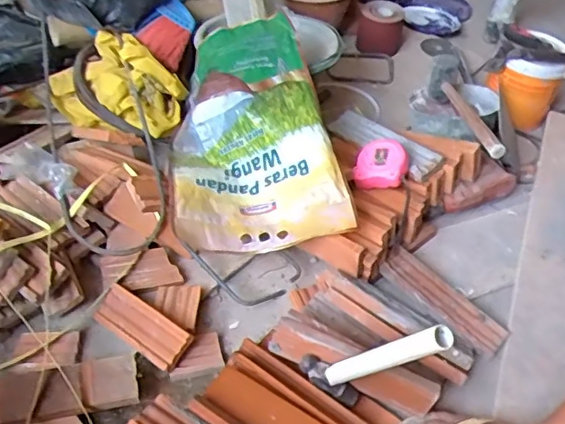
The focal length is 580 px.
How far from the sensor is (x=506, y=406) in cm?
82.2

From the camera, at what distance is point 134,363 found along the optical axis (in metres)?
0.77

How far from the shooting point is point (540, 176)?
1133 mm

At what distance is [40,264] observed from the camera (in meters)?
0.82

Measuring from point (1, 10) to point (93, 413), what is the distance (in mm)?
816

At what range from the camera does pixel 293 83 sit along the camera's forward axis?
3.226 ft

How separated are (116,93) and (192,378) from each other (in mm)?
530

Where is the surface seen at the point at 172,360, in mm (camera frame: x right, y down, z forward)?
(-149, 202, 786)

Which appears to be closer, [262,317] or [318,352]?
[318,352]

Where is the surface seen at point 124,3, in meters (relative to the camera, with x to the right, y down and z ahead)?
(-0.298, -0.394, 1.095)

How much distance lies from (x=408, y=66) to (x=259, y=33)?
54.0 centimetres

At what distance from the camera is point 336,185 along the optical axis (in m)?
0.90

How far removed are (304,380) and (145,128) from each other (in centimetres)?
54.5

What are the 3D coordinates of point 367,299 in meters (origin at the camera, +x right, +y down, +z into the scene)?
(0.127, 0.130, 0.865)

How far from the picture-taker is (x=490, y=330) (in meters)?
0.90

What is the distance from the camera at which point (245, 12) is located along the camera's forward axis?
119.1 centimetres

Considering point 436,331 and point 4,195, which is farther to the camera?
point 4,195

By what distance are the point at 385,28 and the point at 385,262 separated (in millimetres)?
877

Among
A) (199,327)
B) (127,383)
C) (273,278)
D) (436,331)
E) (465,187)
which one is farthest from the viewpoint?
(465,187)

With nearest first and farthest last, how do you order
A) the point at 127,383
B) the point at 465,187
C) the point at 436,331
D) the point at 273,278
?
the point at 436,331
the point at 127,383
the point at 273,278
the point at 465,187

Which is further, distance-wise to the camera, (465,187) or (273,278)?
(465,187)

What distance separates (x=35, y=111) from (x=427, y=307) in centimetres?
82.6

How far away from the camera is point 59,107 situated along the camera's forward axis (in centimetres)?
107.6
